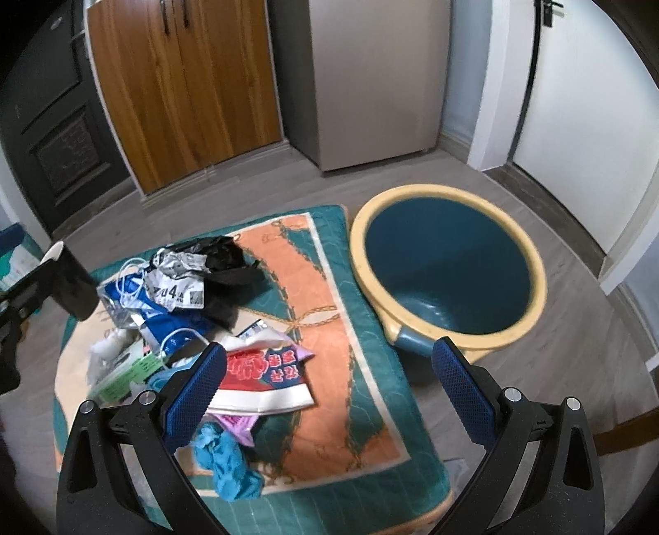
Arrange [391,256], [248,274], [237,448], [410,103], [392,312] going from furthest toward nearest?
[410,103] > [391,256] > [248,274] > [392,312] > [237,448]

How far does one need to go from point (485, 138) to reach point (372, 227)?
2.900 feet

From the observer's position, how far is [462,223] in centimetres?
36.2

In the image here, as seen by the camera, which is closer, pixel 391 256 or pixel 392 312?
pixel 392 312

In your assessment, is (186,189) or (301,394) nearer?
(301,394)

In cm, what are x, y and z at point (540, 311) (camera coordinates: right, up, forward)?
(23.7, -4.4, 21.0)

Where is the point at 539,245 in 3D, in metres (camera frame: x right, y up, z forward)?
(0.702, 0.091, 0.632)

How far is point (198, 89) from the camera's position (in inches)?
23.38

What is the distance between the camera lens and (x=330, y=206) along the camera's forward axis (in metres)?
0.384

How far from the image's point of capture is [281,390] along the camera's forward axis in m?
0.188

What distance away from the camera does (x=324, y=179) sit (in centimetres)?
84.7

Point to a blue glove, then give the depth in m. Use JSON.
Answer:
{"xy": [227, 457], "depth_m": 0.145}

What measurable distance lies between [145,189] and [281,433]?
97.7cm

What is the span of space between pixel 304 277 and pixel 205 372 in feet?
0.701

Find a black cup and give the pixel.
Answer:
(72, 284)

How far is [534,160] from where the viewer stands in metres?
0.848

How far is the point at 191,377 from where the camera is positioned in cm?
7.6

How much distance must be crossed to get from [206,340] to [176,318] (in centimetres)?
3.9

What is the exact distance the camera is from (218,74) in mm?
587
